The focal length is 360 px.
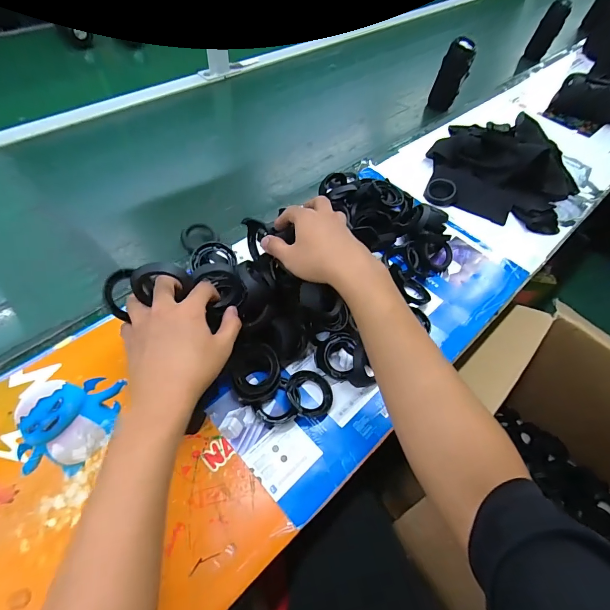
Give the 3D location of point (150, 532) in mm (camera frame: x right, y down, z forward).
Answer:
(-119, 174, 272)

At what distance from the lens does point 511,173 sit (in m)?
0.701

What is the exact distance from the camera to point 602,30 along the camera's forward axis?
1.257 m

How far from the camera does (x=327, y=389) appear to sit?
464 millimetres

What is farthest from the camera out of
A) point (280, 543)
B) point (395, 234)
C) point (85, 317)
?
point (395, 234)

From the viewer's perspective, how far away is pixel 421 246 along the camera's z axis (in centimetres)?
59.9

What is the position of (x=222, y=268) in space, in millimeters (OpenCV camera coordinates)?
(-93, -41, 399)

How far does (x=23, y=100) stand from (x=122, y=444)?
1165 millimetres

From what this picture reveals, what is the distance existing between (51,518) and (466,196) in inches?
32.82

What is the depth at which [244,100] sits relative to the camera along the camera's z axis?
37.25 inches

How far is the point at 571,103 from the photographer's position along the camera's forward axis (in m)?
0.980

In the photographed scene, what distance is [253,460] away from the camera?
416 mm

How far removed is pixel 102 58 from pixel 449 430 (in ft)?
4.433

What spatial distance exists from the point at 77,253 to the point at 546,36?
59.33 inches

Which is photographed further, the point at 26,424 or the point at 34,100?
the point at 34,100

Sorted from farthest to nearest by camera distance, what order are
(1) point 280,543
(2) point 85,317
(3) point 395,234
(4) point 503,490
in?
(3) point 395,234 → (2) point 85,317 → (1) point 280,543 → (4) point 503,490

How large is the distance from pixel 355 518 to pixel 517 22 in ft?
8.992

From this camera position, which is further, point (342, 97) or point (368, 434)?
point (342, 97)

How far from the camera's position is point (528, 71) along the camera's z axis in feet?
3.888

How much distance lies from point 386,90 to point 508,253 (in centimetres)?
63.5

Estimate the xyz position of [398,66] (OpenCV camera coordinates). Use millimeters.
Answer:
(286, -731, 1088)

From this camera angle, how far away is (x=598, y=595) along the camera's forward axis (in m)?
0.217

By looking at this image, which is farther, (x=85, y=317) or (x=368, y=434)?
(x=85, y=317)
